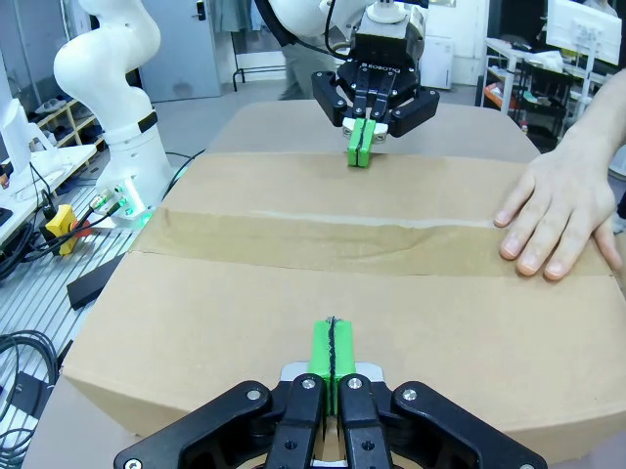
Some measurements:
am i right that the spot at 541,68 is further from camera than the red button box at 59,220
Reply YES or NO. -> YES
For this image, is the spot at 444,185 less than 18 centimeters away from the camera? Reply YES or NO. -> NO
how far away is the red button box at 59,220 from the spot at 201,46
In cm, please. -> 342.3 centimeters
How far does the camera sit from the spot at 27,246? In cm, please. -> 57.3 centimeters
Based on this photo, what's the distance between the spot at 444,185 and the spot at 260,90? In cm, please. -> 380.1 centimeters
which is nearer, the spot at 275,212 or the spot at 201,46 -> the spot at 275,212
Let me know the depth of the spot at 582,207. In cm, please. -> 20.5 centimeters
